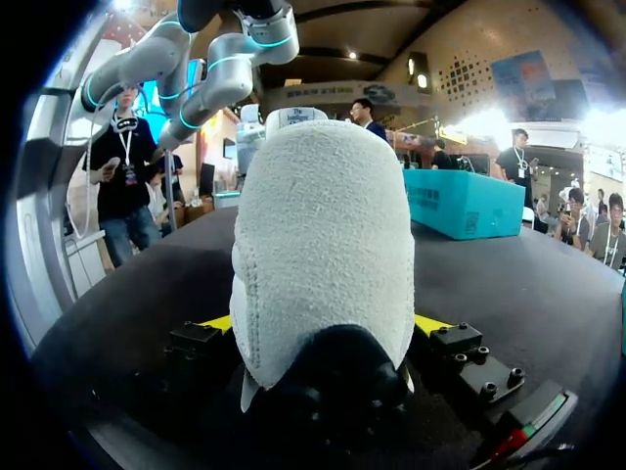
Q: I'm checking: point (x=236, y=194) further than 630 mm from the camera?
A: yep
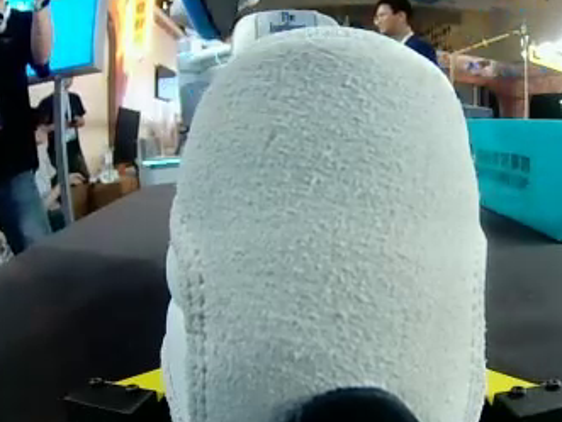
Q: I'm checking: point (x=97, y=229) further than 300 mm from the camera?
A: yep
